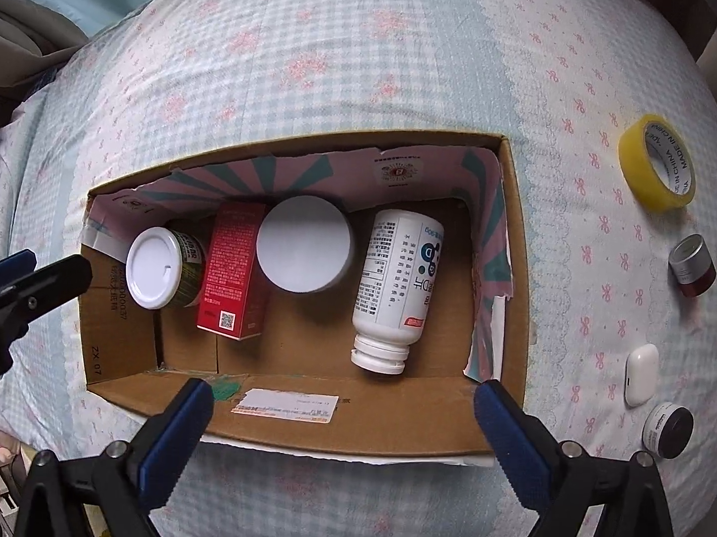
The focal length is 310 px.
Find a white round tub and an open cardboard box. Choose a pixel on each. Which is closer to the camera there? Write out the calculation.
White round tub: pixel (303, 245), depth ≈ 20.7 cm
Open cardboard box: pixel (518, 273), depth ≈ 13.0 cm
Compare the depths: 13.0 < 20.7
Closer: open cardboard box
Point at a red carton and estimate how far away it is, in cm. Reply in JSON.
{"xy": [229, 278], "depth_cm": 21.9}
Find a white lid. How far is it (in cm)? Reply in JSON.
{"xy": [157, 275], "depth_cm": 21.5}
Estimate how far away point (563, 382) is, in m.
0.203
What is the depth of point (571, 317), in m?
0.202
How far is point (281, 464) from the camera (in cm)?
24.8
